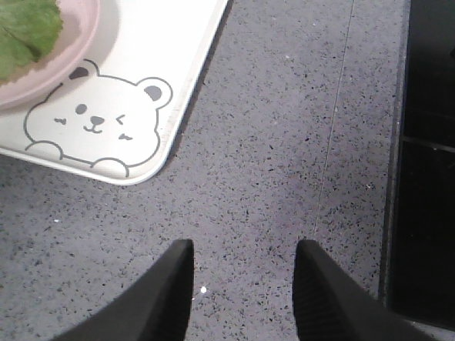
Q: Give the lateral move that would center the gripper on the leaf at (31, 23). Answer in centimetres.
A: My estimate is 18.0 cm to the left.
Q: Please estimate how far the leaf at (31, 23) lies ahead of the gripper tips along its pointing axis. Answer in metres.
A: It's 0.251 m.
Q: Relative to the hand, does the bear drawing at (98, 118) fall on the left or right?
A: Confirmed: left.
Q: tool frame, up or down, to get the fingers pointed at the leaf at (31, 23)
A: You'd move up.
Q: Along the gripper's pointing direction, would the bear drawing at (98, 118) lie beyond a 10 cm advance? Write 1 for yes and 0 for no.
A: 1
